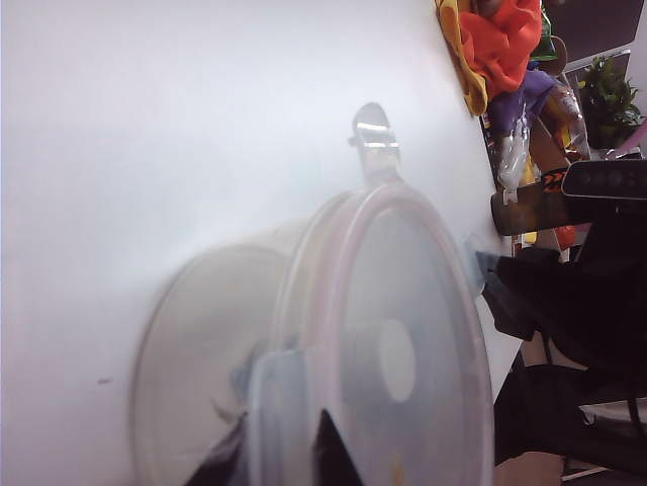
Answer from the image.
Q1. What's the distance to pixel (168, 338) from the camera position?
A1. It's roughly 6.8 inches from the lens.

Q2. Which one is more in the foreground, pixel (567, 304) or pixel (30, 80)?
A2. Pixel (30, 80) is closer to the camera.

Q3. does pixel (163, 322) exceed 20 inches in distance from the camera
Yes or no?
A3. No.

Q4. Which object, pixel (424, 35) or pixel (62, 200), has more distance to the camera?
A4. I'd go with pixel (424, 35).

